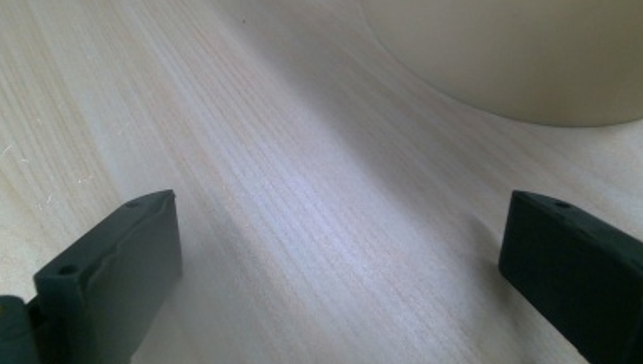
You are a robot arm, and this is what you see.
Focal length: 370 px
Estimate the distance between the camera and the spot at pixel (514, 12). Answer: 9.7 centimeters.
20 centimeters: is the spot at pixel (281, 143) farther than that from the camera? Write 1 for yes and 0 for no. Answer: 0
Tell me how far into the scene the spot at pixel (553, 322) sits, measured from the camera. Answer: 7.6 centimeters.
How far into the scene is the spot at pixel (12, 36), counting from the camera? Answer: 14.0 centimeters.
Which object lies further away from the lens, the spot at pixel (121, 245) or the spot at pixel (272, 200)? Answer: The spot at pixel (272, 200).
